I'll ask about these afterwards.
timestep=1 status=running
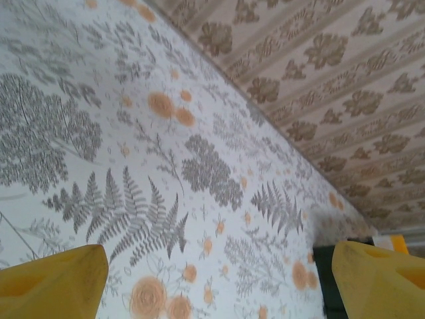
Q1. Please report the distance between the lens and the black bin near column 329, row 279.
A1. The depth is 18.8 inches.

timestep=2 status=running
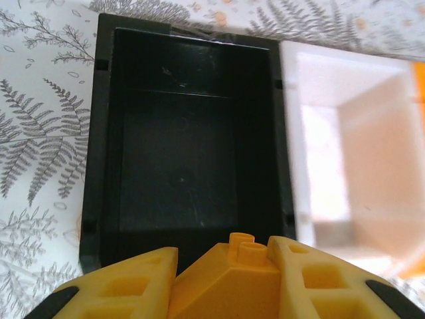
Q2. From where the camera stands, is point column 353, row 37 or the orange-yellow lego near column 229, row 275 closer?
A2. Going with the orange-yellow lego near column 229, row 275.

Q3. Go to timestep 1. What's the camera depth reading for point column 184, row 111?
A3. 15.2 inches.

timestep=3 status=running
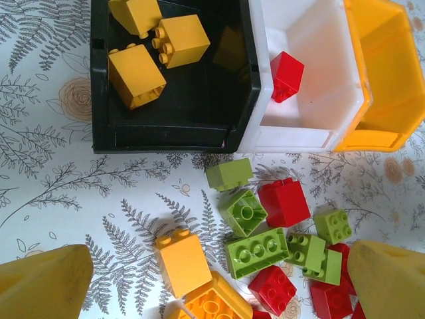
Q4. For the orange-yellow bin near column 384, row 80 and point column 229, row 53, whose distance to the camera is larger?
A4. It would be the orange-yellow bin near column 384, row 80.

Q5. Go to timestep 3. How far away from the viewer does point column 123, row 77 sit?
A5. Roughly 8.0 inches.

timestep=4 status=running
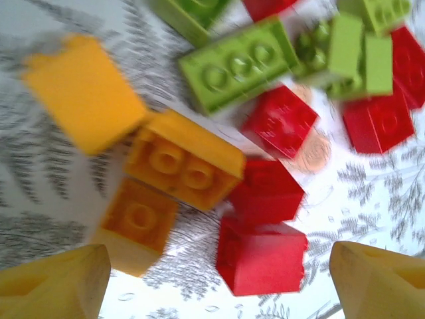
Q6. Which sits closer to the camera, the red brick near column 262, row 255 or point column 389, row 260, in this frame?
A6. Point column 389, row 260 is in front.

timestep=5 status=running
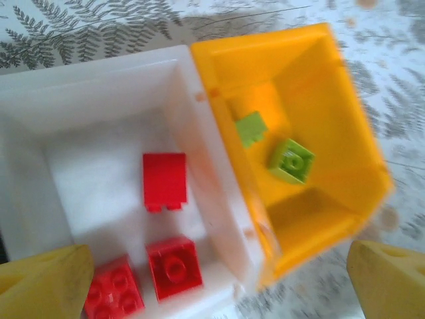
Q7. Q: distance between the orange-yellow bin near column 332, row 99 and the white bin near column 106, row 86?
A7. Straight line: 6.8 inches.

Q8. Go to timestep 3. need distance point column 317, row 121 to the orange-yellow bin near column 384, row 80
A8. About 5.4 inches apart.

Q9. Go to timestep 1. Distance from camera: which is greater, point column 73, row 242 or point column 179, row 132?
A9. Point column 179, row 132, it's more distant.

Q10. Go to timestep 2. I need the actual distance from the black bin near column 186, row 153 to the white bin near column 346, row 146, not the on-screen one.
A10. Estimated: 6.6 inches.

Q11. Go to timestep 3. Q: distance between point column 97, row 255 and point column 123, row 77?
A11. Roughly 5.6 inches.

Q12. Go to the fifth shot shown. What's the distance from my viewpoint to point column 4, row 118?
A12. 5.4 inches or so.

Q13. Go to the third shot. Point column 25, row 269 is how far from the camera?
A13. It's 2.8 inches away.

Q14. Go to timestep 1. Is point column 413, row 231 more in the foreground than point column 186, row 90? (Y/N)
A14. N

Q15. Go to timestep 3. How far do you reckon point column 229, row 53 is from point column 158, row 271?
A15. I'd say 7.8 inches.

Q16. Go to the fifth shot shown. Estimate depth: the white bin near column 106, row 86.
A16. 6.1 inches or so.

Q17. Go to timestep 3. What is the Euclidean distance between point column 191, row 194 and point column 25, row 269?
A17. I get 6.8 inches.

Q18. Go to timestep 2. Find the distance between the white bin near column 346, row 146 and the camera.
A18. I'd say 10.7 inches.

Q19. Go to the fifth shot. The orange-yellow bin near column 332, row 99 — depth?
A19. I'd estimate 8.3 inches.

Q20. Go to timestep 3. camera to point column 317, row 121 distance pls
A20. That's 11.6 inches.

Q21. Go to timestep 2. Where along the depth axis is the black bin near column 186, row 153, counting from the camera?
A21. Approximately 9.0 inches.

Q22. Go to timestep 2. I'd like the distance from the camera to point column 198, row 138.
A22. 9.2 inches or so.

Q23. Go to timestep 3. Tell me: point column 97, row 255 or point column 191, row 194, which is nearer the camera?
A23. It looks like point column 97, row 255 is nearer.

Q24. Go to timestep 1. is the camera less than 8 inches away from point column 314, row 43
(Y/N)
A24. N

